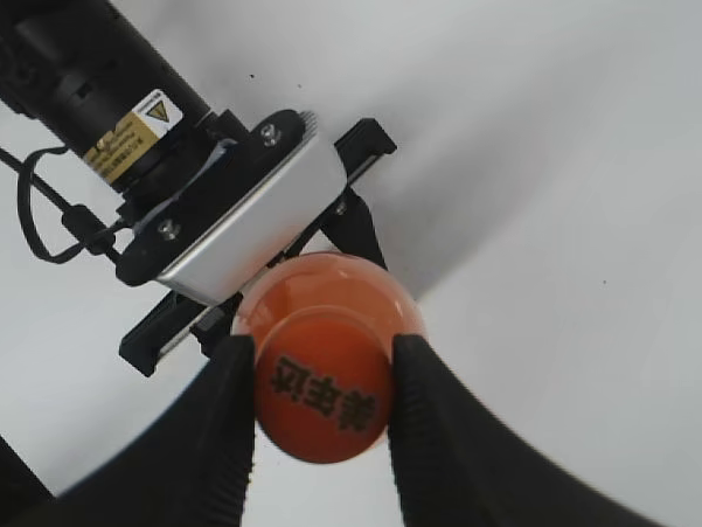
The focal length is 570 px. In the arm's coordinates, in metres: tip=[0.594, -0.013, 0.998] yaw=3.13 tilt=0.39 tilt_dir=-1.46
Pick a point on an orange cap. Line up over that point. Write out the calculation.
Orange cap: pixel (325, 390)
Spot straight below the gripper: (325, 379)
Error right in the picture ≈ 0.000 m
Error up in the picture ≈ 0.000 m
Picture right, in the arm's axes = (cos(yaw), sin(yaw)) = (cos(3.13), sin(3.13)) = (-1.000, 0.012)
Picture up, in the arm's axes = (-sin(yaw), cos(yaw)) = (-0.012, -1.000)
Move = error right × picture right + error up × picture up = 0.000 × (-1.000, 0.012) + 0.000 × (-0.012, -1.000) = (0.000, 0.000) m
Target = tip + move = (0.594, -0.013) + (0.000, 0.000) = (0.594, -0.013) m
Distance to move = √(0.000² + 0.000²) = 0.000 m
Already lined up (within 0.02 m)? 0.000 < 0.02, so yes
